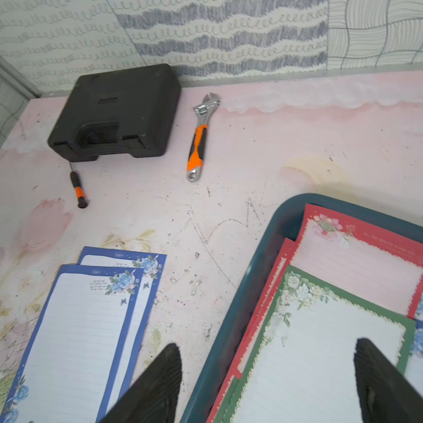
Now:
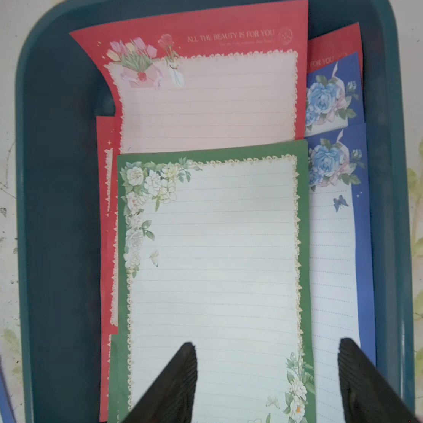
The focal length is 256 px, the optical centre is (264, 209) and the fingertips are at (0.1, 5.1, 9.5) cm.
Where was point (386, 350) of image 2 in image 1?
out of view
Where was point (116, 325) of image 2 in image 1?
[240, 372]
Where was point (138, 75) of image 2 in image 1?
[322, 231]
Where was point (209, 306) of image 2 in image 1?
[308, 395]
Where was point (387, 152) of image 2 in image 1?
out of view
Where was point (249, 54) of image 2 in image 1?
[394, 256]
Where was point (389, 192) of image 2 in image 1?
out of view
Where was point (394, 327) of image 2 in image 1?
out of view
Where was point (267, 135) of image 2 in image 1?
[389, 304]
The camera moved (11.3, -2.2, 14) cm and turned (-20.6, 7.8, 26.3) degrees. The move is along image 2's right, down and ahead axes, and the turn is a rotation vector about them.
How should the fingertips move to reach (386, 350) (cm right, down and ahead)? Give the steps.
Match in image 1: out of view, so can't triangulate
Estimated depth ≈ 15.5 cm
Right of the camera ≈ 7.4 cm
Down from the camera ≈ 7.9 cm
Offset = (right, down, depth) - fingertips = (7.4, 7.9, 15.5) - (0.1, 5.1, 9.5) = (7.3, 2.8, 6.0) cm
If I closed now, would that point be between the fingertips? no
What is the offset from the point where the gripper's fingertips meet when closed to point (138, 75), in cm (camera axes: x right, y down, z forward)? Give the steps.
Match in image 1: (322, 231)
Lens distortion: small
Corrected for the turn = (322, 231) rotated by (20.6, -7.8, -26.3) degrees = (271, 119)
Shift in x = 271 - 138 = 133 px
Pixels from centre = 271 - 264 = 7 px
Depth = (focal length × move right - pixels from centre × move ahead) / shift = (256 × 11.3 - 7 × 14) / 133 = (2892.8 - 98) / 133 = 2794.8 / 133 = 21.0 cm
Right of the camera ≈ -10.4 cm
Down from the camera ≈ -10.2 cm
Offset = (right, down, depth) - fingertips = (-10.4, -10.2, 21.0) - (0.1, 5.1, 9.5) = (-10.5, -15.3, 11.5) cm
If I closed now, would that point be between the fingertips? no
